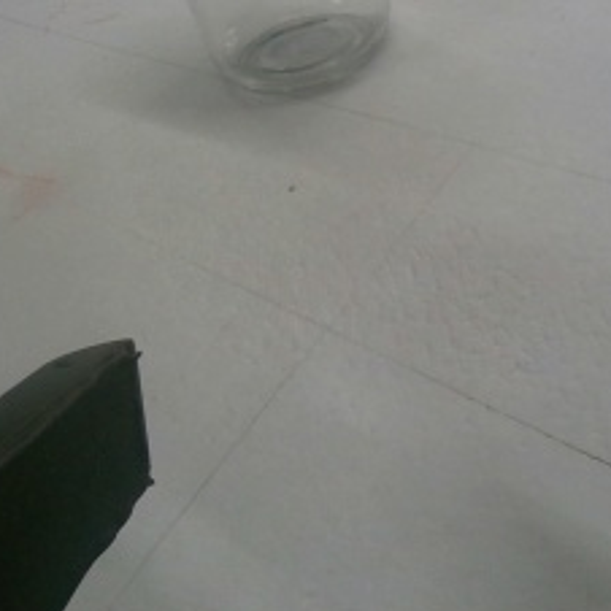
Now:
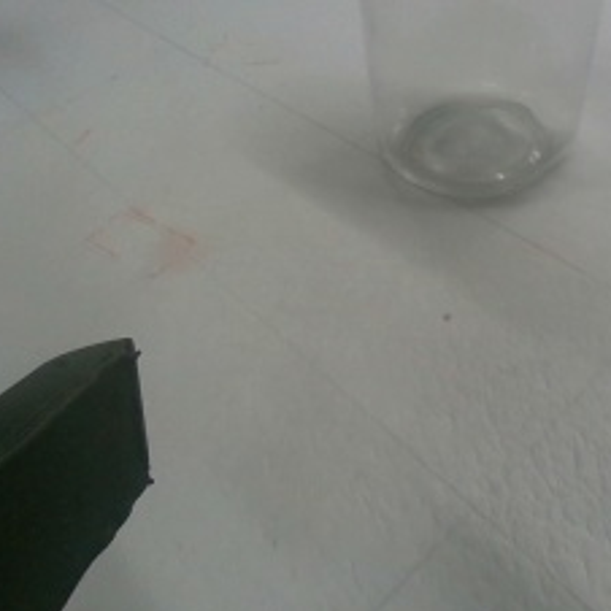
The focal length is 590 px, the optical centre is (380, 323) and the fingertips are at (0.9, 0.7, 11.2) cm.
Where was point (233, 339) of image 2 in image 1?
[99, 251]
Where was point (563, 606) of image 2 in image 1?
[410, 382]
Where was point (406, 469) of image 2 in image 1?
[266, 313]
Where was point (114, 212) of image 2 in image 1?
out of view
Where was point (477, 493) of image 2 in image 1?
[329, 317]
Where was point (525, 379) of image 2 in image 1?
[365, 221]
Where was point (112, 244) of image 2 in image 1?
out of view
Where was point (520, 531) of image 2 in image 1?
[370, 337]
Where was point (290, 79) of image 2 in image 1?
[129, 28]
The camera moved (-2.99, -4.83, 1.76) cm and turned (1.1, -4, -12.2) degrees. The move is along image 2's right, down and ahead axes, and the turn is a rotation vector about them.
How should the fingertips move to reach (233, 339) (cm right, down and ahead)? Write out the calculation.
In image 1: (99, 251)
Lens distortion: small
With the camera's turn undone = (99, 251) rotated by (-1.1, 4, 12.2) degrees = (168, 213)
Disparity in y = 213 - 339 = -126 px
Pixels from centre = 213 - 323 = -110 px
Depth = (focal length * move down - pixels from centre * move ahead) / disparity = (590 * (-4.83) - (-110) * 1.76) / (-126) = (-2849.7 - (-193.6)) / (-126) = -2656.1 / (-126) = 21.1 cm
Right of the camera = (x - centre x) * depth / focal length = (233 - 380) * 21.1 / 590 = -5.3 cm
Down from the camera = (y - centre y) * depth / focal length = (339 - 323) * 21.1 / 590 = 0.6 cm
From the fingertips = (right, down, depth) - fingertips = (-5.3, 0.6, 21.1) - (0.9, 0.7, 11.2) = (-6.2, -0.1, 9.9) cm
If I closed now, would that point be between the fingertips? no
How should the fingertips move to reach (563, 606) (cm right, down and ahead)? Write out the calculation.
In image 1: (410, 382)
Lens distortion: small
With the camera's turn undone = (410, 382) rotated by (-1.1, 4, 12.2) degrees = (437, 403)
Disparity in y = 403 - 606 = -203 px
Pixels from centre = 403 - 323 = 80 px
Depth = (focal length * move down - pixels from centre * move ahead) / disparity = (590 * (-4.83) - 80 * 1.76) / (-203) = (-2849.7 - 140.8) / (-203) = -2990.5 / (-203) = 14.7 cm
Right of the camera = (x - centre x) * depth / focal length = (563 - 380) * 14.7 / 590 = 4.6 cm
Down from the camera = (y - centre y) * depth / focal length = (606 - 323) * 14.7 / 590 = 7.1 cm
From the fingertips = (right, down, depth) - fingertips = (4.6, 7.1, 14.7) - (0.9, 0.7, 11.2) = (3.7, 6.4, 3.5) cm
If I closed now, would that point be between the fingertips? no
